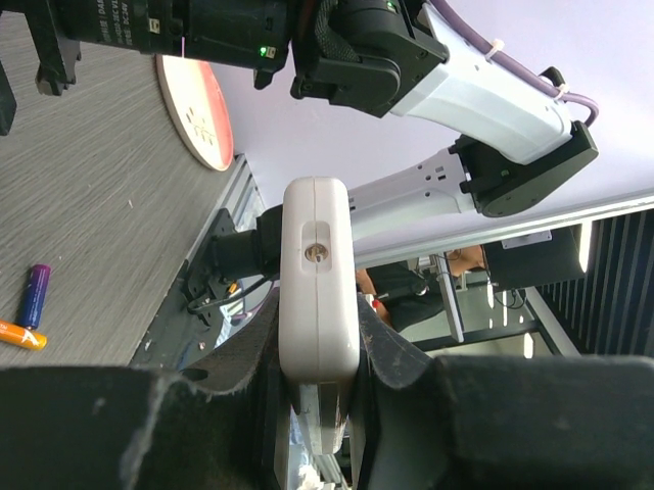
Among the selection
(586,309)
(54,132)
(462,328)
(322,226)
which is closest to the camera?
(322,226)

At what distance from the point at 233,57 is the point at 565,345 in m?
4.790

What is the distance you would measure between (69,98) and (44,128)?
5.0 cm

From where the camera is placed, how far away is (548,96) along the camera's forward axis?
1.069 ft

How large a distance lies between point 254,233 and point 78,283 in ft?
0.807

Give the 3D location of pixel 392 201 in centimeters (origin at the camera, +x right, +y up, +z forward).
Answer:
(7.1, 5.0, 43.7)

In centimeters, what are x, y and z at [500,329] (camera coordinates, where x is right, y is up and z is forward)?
(195.1, -93.0, 452.3)

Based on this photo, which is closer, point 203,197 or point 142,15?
point 142,15

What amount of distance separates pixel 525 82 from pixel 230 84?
1.788 ft

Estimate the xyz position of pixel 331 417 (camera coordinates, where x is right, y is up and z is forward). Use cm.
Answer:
(0.1, -4.6, 10.7)

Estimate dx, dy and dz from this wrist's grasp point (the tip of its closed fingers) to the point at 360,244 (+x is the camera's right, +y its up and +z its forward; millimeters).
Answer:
(74, 24, 733)

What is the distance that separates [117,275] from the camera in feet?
1.146

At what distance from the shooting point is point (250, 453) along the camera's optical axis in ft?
0.207

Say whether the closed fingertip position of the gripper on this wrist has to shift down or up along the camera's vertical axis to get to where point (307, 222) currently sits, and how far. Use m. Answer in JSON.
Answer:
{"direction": "up", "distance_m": 0.024}

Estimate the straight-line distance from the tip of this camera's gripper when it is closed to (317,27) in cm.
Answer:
13.7

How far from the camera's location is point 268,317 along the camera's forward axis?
0.384 feet

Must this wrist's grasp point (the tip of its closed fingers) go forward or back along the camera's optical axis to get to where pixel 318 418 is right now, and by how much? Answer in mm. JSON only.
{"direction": "back", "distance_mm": 41}

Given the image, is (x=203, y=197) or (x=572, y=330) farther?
(x=572, y=330)

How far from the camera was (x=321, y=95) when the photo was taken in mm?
229

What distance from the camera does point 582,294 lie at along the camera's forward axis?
151.82 inches

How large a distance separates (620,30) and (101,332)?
853 mm

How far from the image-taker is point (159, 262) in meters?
0.420

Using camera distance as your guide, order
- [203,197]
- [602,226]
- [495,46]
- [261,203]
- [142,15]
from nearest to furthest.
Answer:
[142,15] → [495,46] → [203,197] → [261,203] → [602,226]

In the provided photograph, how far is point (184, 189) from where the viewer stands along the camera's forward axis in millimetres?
511

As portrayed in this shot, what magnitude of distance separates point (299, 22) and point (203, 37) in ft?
0.163

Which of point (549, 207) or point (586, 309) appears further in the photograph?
point (586, 309)

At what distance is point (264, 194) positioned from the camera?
835mm
